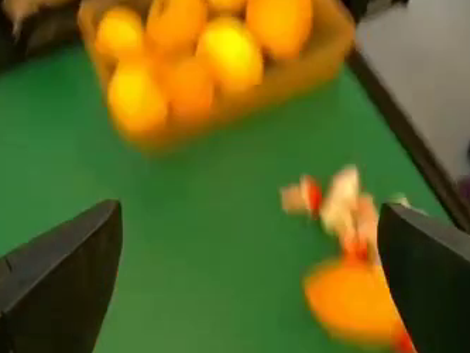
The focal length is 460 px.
Give your best guess for how wide the yellow lemon near 229,50 is. Around 54 mm
The fruit near 280,2 and the yellow lemon near 229,50: distance? Around 79 mm
